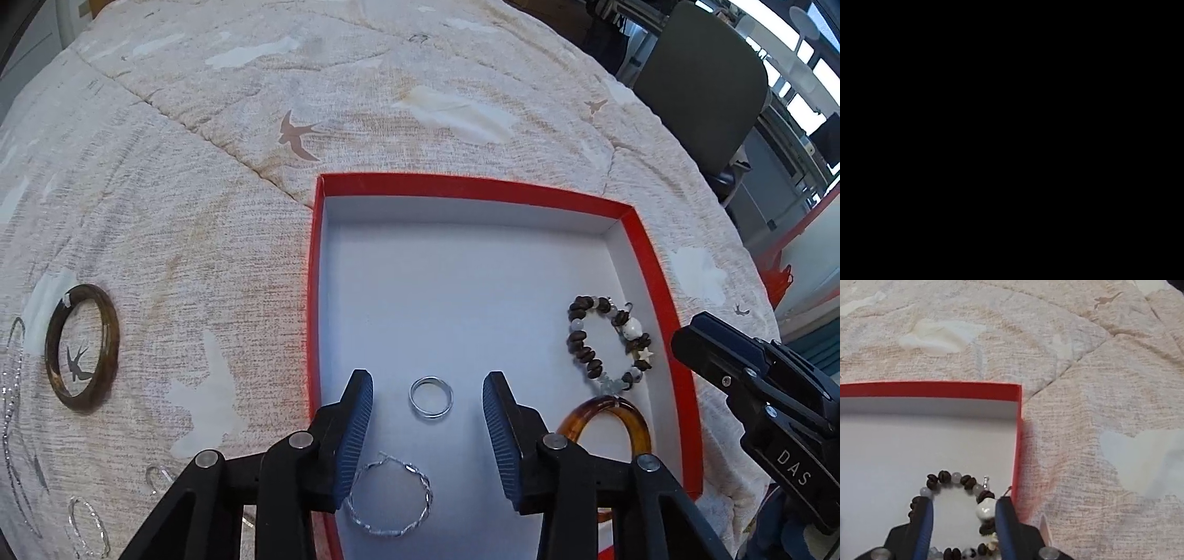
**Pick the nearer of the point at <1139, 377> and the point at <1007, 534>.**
It's the point at <1007, 534>.

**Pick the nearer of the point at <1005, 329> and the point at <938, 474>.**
It's the point at <938, 474>.

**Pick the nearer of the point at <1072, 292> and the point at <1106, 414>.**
It's the point at <1106, 414>.

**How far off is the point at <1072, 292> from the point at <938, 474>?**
Roughly 30.1 cm.

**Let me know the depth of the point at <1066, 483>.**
16.6 cm or so.

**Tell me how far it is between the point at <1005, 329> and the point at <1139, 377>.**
Estimated: 14.8 cm.

